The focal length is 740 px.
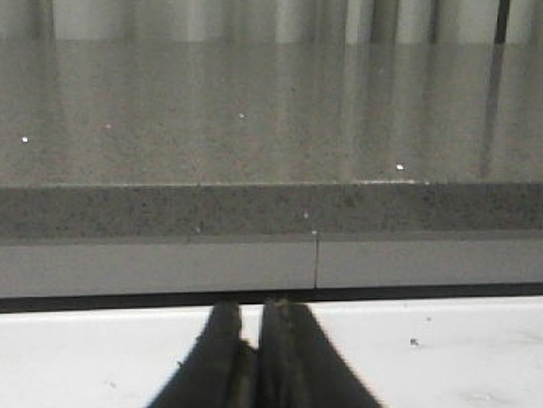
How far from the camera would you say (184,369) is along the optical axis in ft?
0.314

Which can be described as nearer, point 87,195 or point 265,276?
point 87,195

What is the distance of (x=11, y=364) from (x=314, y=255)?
221mm

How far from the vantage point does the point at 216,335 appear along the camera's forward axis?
0.347ft

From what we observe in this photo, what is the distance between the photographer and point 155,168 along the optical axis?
545mm

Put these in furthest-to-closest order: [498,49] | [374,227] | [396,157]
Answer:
1. [498,49]
2. [396,157]
3. [374,227]

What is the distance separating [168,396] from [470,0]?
114.8 centimetres

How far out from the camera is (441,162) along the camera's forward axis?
580mm

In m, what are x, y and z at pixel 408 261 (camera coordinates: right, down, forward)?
(0.104, 0.043, 0.567)

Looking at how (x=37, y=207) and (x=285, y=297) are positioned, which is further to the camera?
(x=285, y=297)

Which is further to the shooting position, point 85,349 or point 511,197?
point 511,197

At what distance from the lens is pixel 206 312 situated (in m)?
0.542

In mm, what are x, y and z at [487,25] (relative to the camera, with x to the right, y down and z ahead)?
(333, -276, 1153)

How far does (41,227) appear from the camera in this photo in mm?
517

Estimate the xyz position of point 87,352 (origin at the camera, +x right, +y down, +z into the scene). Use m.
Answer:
(-0.120, 0.097, 0.490)

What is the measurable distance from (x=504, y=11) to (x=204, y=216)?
822 millimetres

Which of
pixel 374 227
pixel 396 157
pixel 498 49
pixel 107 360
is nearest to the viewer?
pixel 107 360

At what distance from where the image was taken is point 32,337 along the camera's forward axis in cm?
50.6

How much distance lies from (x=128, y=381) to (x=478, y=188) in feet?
0.909

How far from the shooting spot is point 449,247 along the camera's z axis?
1.854ft

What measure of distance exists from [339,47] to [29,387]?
754 millimetres

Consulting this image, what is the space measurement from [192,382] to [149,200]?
1.420 ft

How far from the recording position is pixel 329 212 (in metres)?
0.535
